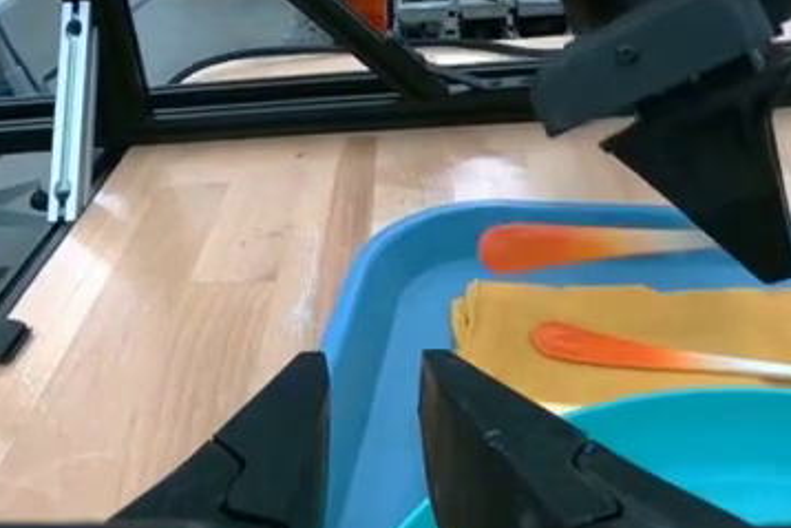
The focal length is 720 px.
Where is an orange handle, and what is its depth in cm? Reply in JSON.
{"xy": [522, 248], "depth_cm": 33.0}
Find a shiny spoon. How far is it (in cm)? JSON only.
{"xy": [571, 343], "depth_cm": 28.0}
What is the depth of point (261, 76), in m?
0.604
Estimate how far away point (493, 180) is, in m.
0.427
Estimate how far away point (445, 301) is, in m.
0.322
